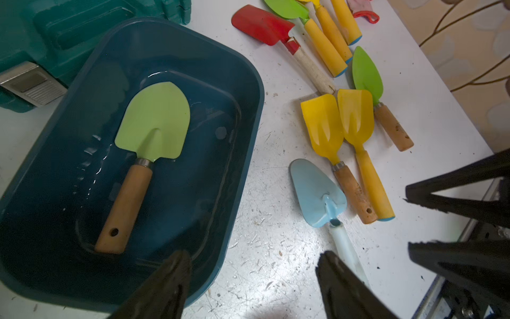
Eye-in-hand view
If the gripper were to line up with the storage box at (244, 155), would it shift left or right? Left
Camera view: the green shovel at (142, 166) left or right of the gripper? Left
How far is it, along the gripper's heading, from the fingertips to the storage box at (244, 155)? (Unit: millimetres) 103 millimetres
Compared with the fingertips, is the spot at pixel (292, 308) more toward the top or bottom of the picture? Bottom
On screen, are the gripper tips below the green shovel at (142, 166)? Yes
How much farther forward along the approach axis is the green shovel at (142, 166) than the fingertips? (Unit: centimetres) 10.4 centimetres
